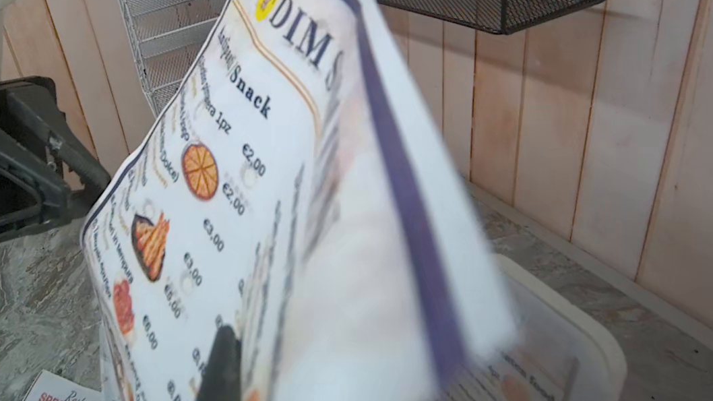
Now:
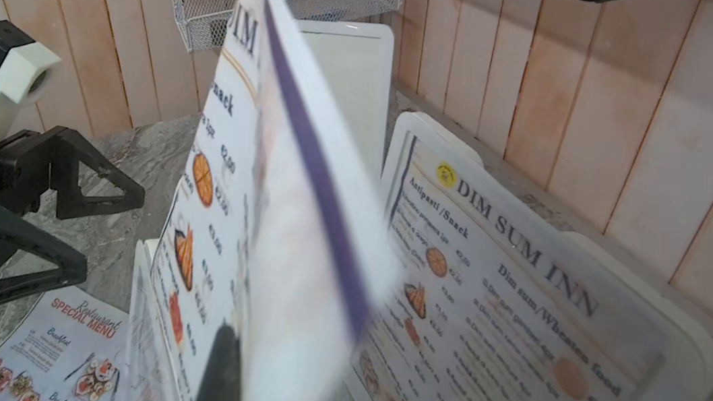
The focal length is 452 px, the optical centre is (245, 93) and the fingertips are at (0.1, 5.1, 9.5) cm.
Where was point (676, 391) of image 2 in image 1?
[592, 390]
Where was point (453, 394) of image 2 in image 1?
out of view
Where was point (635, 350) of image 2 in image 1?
[556, 358]
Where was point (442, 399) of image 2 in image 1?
out of view
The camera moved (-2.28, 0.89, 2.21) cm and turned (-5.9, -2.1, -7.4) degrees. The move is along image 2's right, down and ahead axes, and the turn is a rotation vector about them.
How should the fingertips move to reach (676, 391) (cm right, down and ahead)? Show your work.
Match in image 1: (592, 390)
Lens distortion: small
Corrected for the turn = (592, 390) rotated by (5.9, 2.1, 7.4) degrees = (558, 375)
Parallax in x = 558 - 676 = -118 px
Pixels from centre = 558 - 245 = 313 px
Depth = (focal length × move right - pixels from centre × move ahead) / parallax = (452 × (-2.28) - 313 × 2.21) / (-118) = (-1030.56 - 691.73) / (-118) = -1722.29 / (-118) = 14.6 cm
Right of the camera ≈ 14.0 cm
Down from the camera ≈ 9.0 cm
From the fingertips = (right, down, depth) - fingertips = (14.0, 9.0, 14.6) - (0.1, 5.1, 9.5) = (13.9, 3.9, 5.1) cm
Would the fingertips close on that exact spot? no
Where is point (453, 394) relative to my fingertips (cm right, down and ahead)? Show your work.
Match in image 1: out of view, so can't triangulate
Estimated depth ≈ 25.1 cm
Right of the camera ≈ 11.6 cm
Down from the camera ≈ 15.7 cm
From the fingertips = (right, down, depth) - fingertips = (11.6, 15.7, 25.1) - (0.1, 5.1, 9.5) = (11.5, 10.6, 15.6) cm
Would the fingertips close on that exact spot? no
